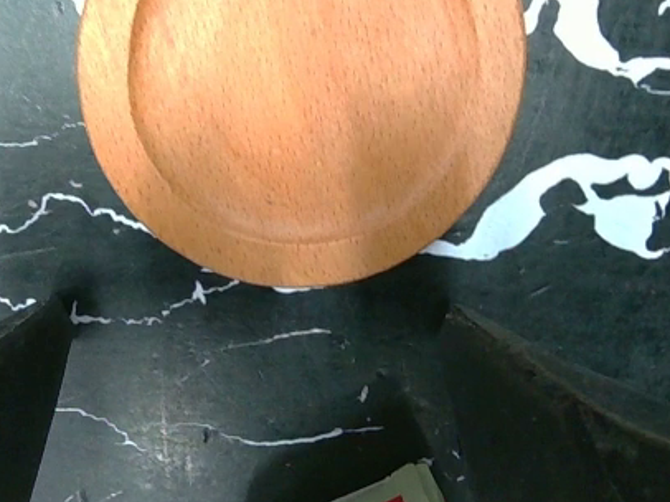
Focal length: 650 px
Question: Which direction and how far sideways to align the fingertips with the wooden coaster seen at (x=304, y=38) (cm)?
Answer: 1.1 centimetres to the right to line up with the wooden coaster seen at (x=304, y=38).

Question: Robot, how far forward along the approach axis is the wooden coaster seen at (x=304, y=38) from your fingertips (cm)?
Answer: Roughly 3.2 centimetres ahead of the tips.

